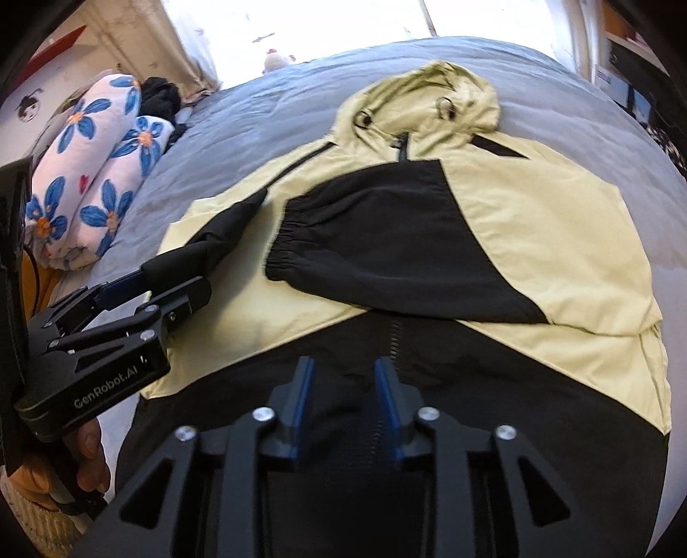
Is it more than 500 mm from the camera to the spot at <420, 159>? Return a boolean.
false
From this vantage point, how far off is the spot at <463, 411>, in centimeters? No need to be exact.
15 cm
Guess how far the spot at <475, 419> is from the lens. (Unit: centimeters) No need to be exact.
14 cm
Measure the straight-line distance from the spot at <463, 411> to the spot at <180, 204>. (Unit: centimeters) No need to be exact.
55 cm
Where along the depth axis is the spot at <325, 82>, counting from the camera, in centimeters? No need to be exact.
50 cm
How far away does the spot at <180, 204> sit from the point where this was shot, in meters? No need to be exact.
0.43 m
